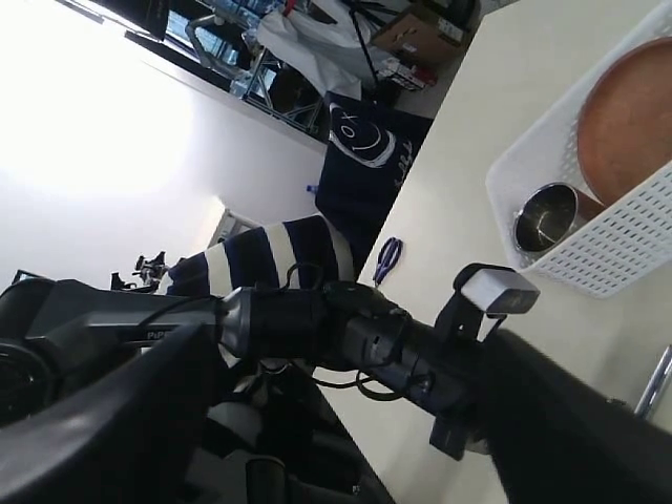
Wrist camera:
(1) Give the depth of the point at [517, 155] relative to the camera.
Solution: About 514 millimetres.
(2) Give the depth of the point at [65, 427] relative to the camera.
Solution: About 71 millimetres.
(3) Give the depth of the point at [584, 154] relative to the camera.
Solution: About 478 millimetres.
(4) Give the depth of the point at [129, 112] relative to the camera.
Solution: About 2972 millimetres.
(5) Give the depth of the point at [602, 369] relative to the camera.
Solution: About 428 millimetres.
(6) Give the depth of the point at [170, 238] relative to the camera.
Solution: About 2927 millimetres.
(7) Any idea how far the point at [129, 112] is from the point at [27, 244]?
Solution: About 894 millimetres.
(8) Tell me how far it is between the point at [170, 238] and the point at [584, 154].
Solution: About 2710 millimetres.
